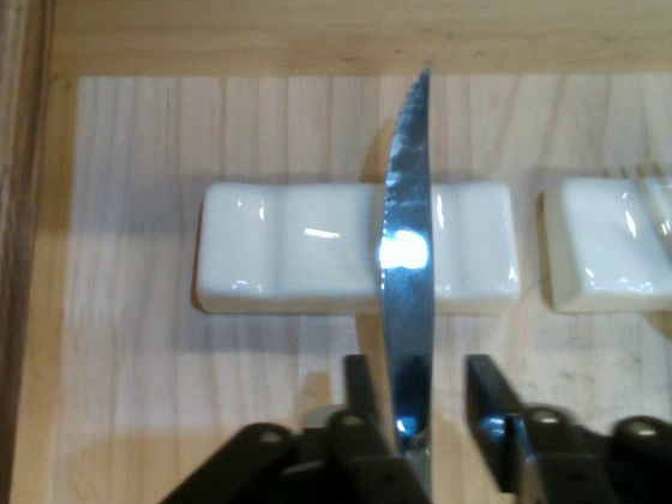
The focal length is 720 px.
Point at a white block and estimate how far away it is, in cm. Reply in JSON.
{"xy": [609, 231], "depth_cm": 23.8}
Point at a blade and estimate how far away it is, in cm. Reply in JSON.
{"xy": [406, 251], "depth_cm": 23.5}
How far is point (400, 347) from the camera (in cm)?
23.3
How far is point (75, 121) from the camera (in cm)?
27.5
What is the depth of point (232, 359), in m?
0.25
